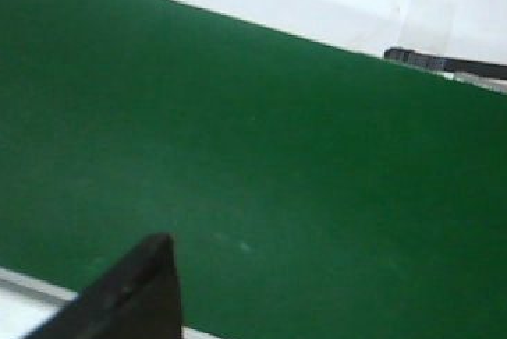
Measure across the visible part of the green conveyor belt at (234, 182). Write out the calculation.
Real size ≈ 14.1 cm
Edge pixels: (195, 326), (277, 32)
Size in pixels = √((277 − 195)² + (326 − 32)²) = 305 px
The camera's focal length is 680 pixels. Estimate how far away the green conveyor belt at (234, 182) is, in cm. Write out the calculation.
Depth = focal length × real size / size in pixels = 680 × 14.1 / 305 = 31.4 cm
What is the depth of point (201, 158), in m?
0.31
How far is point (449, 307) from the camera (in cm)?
28.2
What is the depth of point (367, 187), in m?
0.31
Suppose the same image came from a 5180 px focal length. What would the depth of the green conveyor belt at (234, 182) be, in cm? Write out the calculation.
Depth = focal length × real size / size in pixels = 5180 × 14.1 / 305 = 239.5 cm
